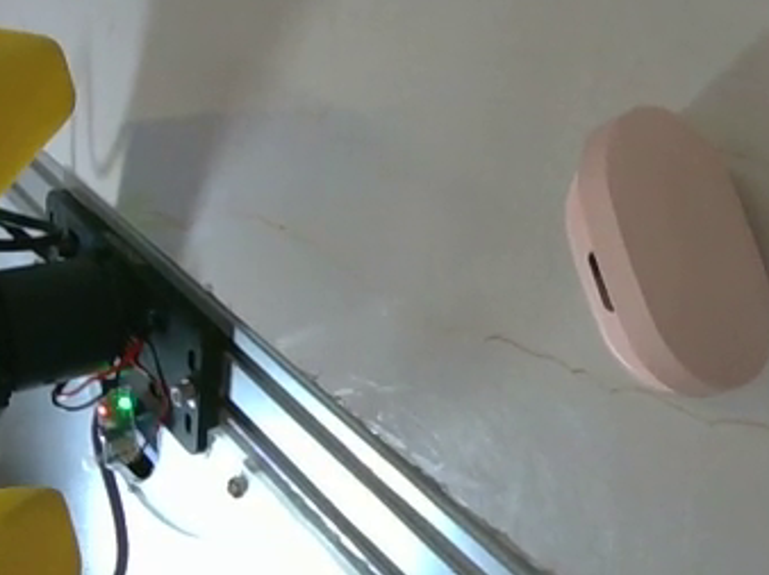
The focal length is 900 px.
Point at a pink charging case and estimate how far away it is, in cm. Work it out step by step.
Pixel: (667, 255)
Edge pixels: (613, 120), (719, 391)
Apparent size = √((719 − 613)² + (391 − 120)²) = 291 px
Real size ≈ 5.7 cm
Depth = focal length × real size / apparent size = 900 × 5.7 / 291 = 17.6 cm
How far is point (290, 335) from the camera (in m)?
0.36
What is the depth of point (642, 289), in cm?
16.4
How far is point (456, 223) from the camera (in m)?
0.28
